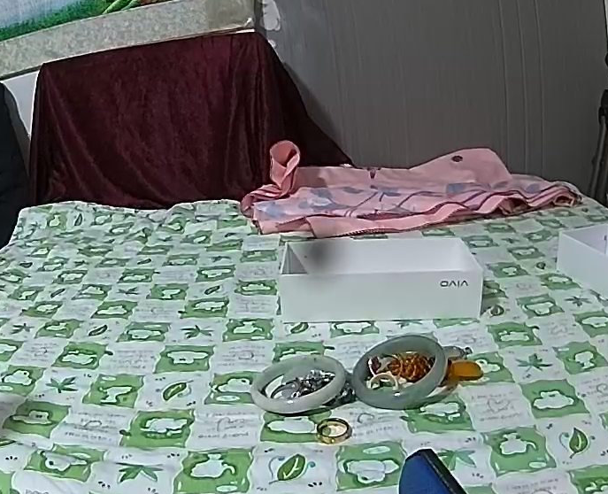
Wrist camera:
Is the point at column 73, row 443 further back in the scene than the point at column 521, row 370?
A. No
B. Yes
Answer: A.
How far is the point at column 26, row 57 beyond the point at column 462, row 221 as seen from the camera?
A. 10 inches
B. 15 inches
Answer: A.
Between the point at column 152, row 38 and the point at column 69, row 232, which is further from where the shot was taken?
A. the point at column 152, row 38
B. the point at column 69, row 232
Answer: A.
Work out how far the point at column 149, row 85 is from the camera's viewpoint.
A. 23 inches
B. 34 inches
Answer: B.
